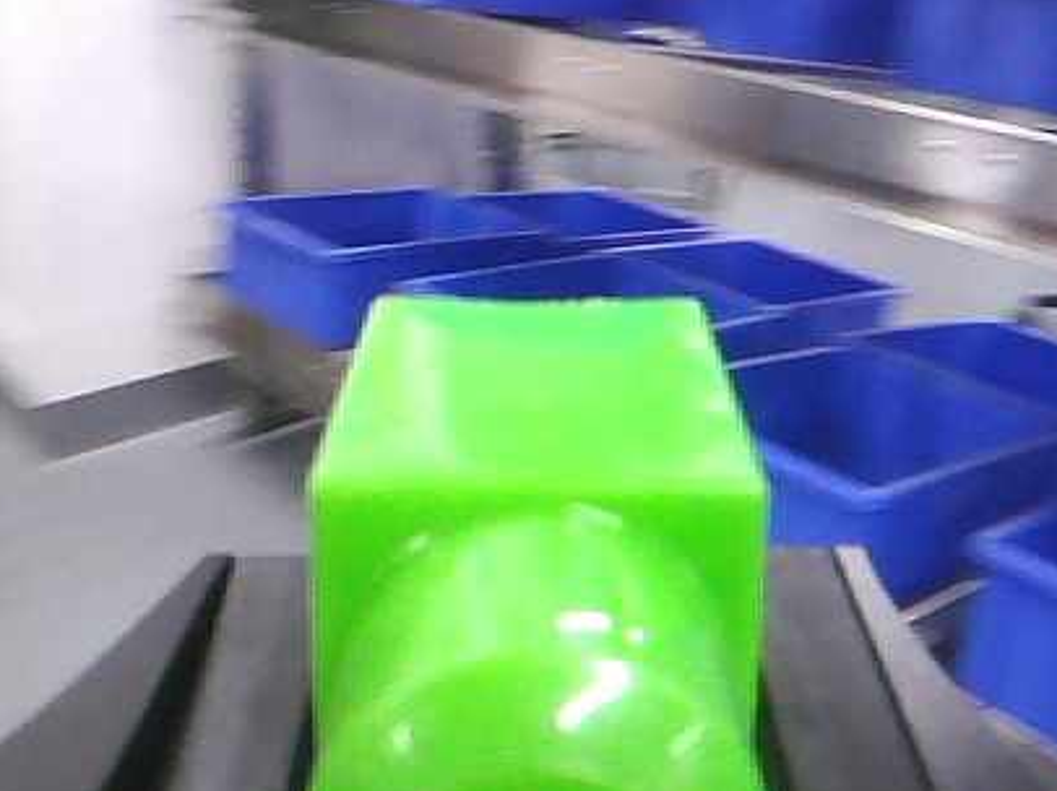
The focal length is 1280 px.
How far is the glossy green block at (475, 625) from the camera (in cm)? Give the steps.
True span ≈ 3.0 cm
Opposite edges: (316, 625), (761, 625)
Apparent span = 761 - 316 = 445 px
Depth = focal length · true span / apparent span = 1280 · 3.0 / 445 = 8.6 cm
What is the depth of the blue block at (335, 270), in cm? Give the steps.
True span ≈ 49.9 cm
Opposite edges: (224, 277), (534, 259)
Apparent span = √((534 - 224)² + (277 - 259)²) = 311 px
Depth = focal length · true span / apparent span = 1280 · 49.9 / 311 = 205.4 cm
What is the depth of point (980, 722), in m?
0.089
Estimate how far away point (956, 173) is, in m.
1.183
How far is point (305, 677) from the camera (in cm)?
9.6
